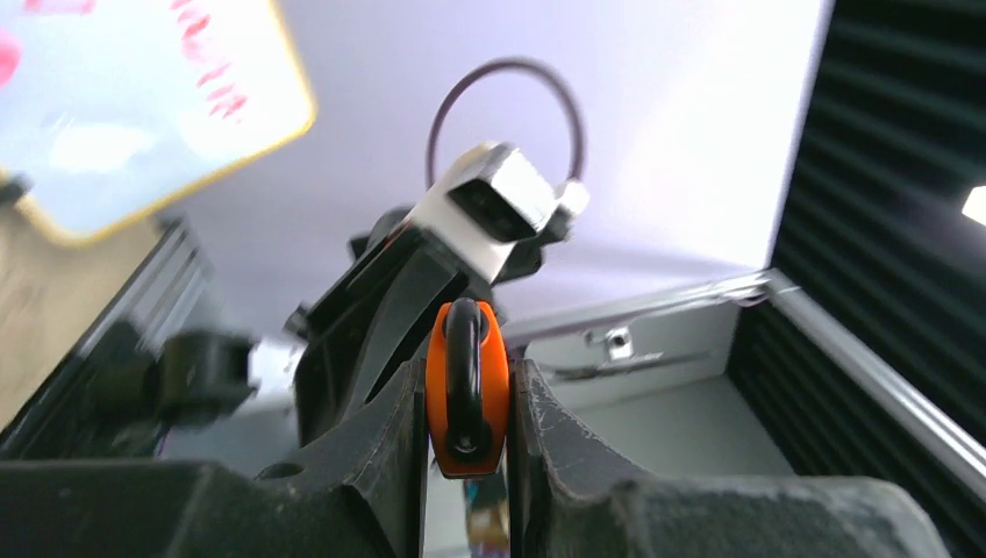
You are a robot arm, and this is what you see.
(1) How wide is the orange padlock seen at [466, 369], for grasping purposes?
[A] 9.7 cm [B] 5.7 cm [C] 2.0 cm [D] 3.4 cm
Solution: [C] 2.0 cm
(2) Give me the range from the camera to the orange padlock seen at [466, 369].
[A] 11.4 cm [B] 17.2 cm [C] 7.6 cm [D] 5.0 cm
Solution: [A] 11.4 cm
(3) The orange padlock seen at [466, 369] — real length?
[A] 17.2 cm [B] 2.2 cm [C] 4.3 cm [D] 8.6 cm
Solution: [C] 4.3 cm
